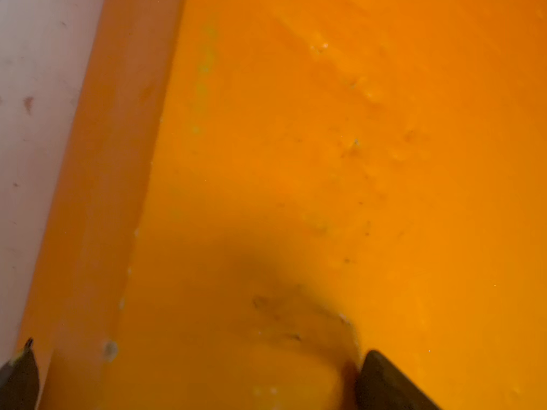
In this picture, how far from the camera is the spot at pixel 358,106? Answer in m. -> 0.115
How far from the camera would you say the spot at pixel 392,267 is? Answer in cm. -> 12.0
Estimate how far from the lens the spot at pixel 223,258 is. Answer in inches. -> 3.3
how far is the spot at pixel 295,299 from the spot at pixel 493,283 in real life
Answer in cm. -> 9.2
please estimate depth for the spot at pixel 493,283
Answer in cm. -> 15.5
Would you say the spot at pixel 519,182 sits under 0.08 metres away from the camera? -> no
